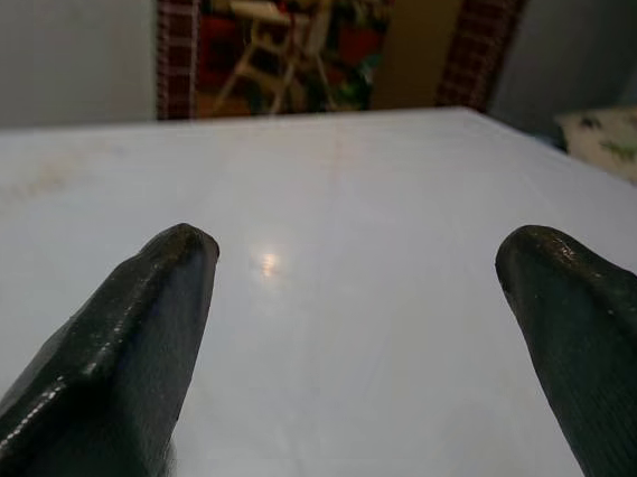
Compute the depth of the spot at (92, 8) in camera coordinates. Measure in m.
Roughly 0.779 m from the viewpoint.
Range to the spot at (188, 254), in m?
Around 0.086 m.
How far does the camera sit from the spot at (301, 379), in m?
It's 0.240 m away.
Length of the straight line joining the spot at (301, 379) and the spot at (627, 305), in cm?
Just about 19.2 cm.
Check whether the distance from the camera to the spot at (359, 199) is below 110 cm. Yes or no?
yes
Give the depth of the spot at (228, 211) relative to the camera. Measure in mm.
It's about 377 mm away.
